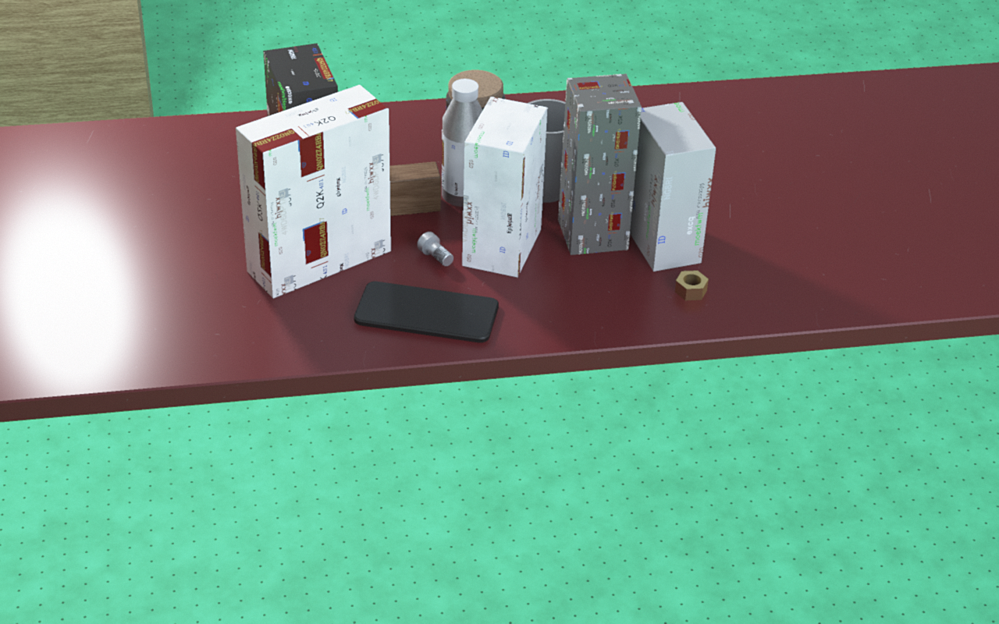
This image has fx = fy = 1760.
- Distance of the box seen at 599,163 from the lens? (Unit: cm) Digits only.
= 196
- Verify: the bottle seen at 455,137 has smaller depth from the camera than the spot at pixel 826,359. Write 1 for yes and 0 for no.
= 1
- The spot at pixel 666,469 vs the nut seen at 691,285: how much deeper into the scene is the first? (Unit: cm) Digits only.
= 100
